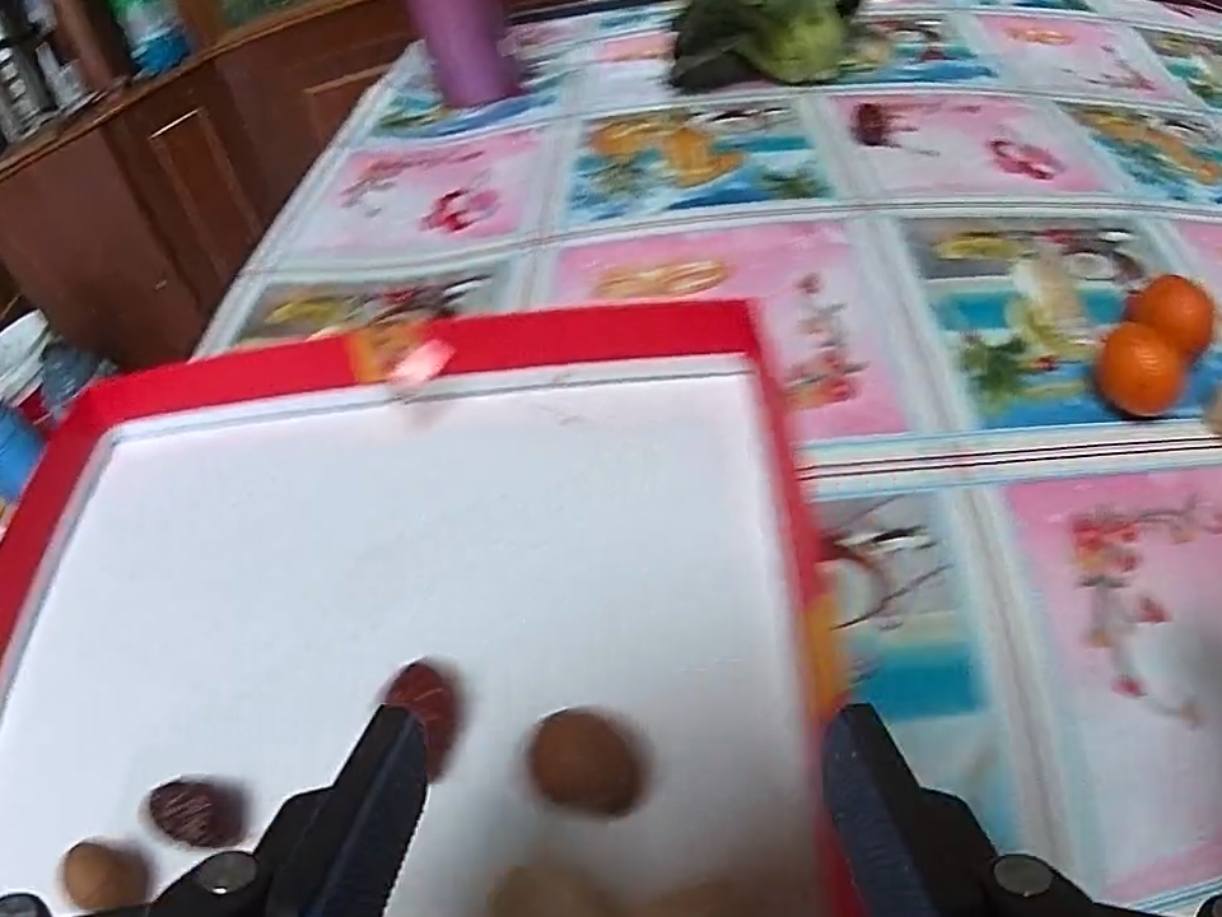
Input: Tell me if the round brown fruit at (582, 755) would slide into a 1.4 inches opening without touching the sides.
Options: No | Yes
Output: Yes
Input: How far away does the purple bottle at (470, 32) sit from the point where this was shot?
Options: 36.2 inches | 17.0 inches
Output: 17.0 inches
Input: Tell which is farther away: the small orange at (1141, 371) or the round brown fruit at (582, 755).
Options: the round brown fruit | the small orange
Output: the small orange
